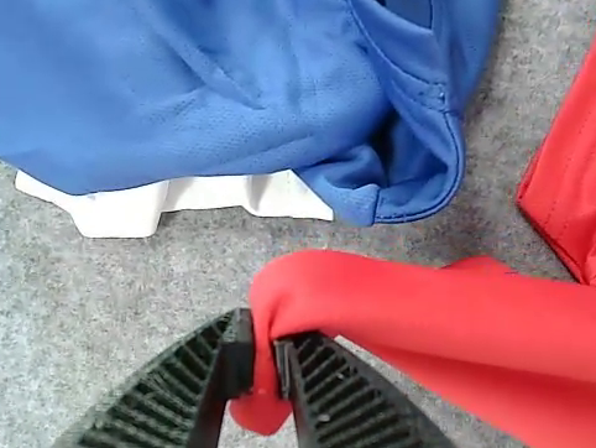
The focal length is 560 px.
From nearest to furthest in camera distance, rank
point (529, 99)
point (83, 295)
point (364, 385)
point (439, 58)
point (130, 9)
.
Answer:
point (364, 385), point (439, 58), point (130, 9), point (529, 99), point (83, 295)

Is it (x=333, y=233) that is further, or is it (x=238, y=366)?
(x=333, y=233)

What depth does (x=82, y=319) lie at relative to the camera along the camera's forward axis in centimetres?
23.4

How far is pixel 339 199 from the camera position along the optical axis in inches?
6.76

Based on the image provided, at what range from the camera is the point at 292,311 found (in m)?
0.130

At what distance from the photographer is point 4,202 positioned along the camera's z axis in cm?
23.5

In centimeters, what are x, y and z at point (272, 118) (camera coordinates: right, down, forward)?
(-0.8, -3.3, 17.3)

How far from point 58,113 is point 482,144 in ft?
0.492

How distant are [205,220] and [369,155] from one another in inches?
3.00

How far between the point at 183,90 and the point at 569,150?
12.7 centimetres

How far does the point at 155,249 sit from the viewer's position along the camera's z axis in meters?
0.229

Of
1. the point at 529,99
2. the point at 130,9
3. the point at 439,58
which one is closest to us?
the point at 439,58

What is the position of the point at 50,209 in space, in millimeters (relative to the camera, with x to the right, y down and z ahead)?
(-104, -6, 233)

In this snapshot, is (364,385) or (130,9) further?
(130,9)

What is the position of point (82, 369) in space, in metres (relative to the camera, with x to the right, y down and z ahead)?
(-0.091, 0.061, 0.235)

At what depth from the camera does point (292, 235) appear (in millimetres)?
221

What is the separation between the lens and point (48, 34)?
0.588 feet

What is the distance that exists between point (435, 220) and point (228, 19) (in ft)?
0.340

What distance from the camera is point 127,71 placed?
0.174 m

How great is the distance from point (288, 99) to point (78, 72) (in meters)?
0.068

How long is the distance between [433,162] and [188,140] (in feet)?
0.248

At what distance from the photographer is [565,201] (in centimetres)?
19.0
